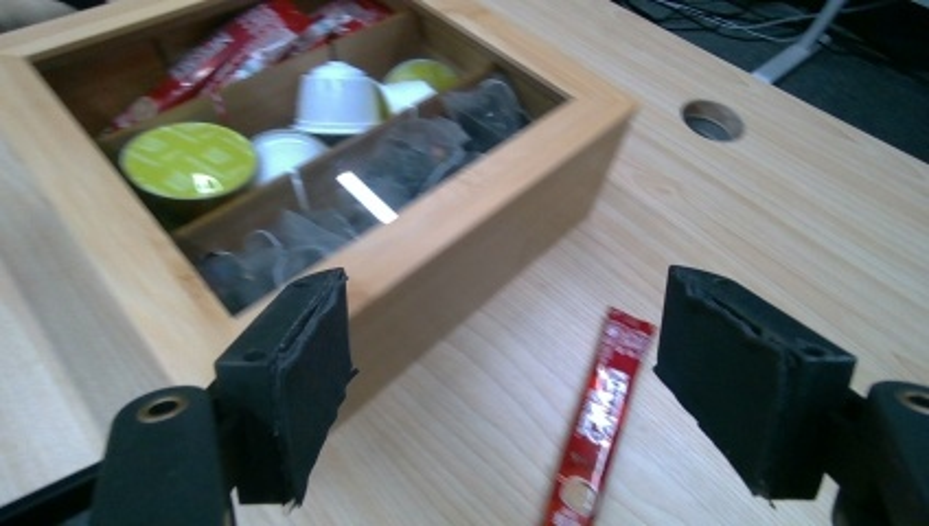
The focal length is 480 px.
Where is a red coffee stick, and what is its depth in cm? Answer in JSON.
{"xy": [627, 334], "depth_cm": 24.9}
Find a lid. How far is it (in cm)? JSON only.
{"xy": [189, 158], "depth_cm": 21.4}
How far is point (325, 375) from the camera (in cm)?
8.1
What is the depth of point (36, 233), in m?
0.265
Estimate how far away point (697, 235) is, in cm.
30.4
